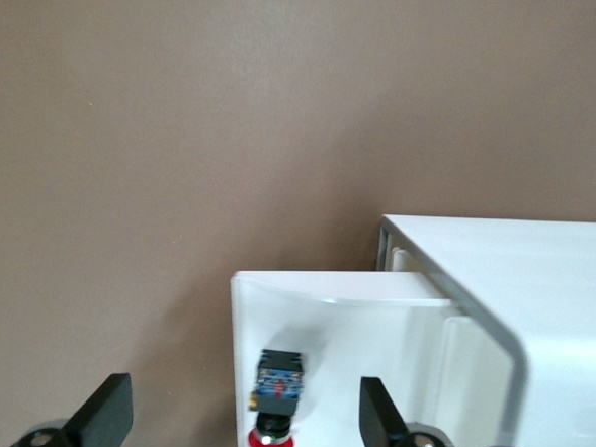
**Based on this wrist cam shot, is the button at pixel (x=274, y=401) left of where the TCP is now? True or false?**
False

**Operator question: is the drawer at pixel (x=353, y=339) to the gripper's left in this view? True or false?**
False

**To point my fingers straight at the button at pixel (x=274, y=401), up or down in my image?**
down

**How far forward along the tool axis does the button at pixel (x=274, y=401) sit relative to the gripper's fingertips? Report lengths in centimetres. Leave out the unit.**
11.6

**I'd like the distance from the camera to the drawer at pixel (x=353, y=339). Report lengths in centimetres. Leave out the unit.**
29.0

